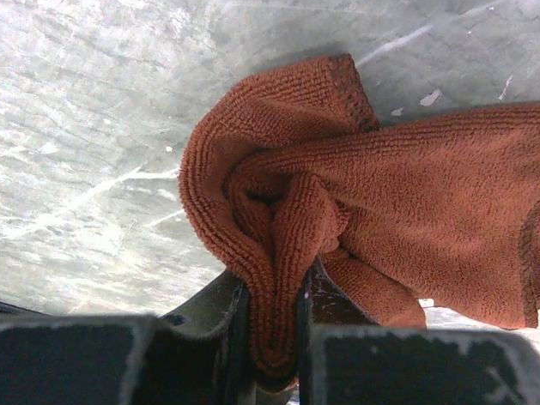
Comparing pixel (273, 282) with pixel (76, 191), the object at greater depth is pixel (76, 191).
